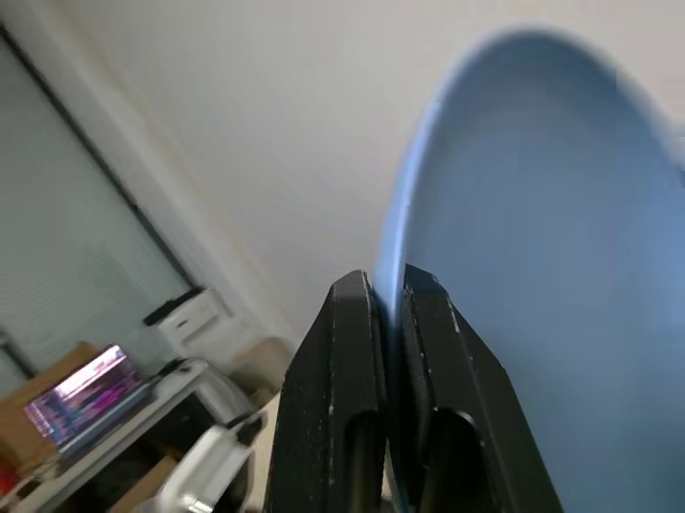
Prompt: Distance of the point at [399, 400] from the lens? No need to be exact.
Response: 7 centimeters.

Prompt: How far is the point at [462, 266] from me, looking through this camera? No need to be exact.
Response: 12 centimeters.

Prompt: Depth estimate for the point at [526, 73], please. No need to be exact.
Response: 13 centimeters.

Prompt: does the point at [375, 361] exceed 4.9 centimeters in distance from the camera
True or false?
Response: True.

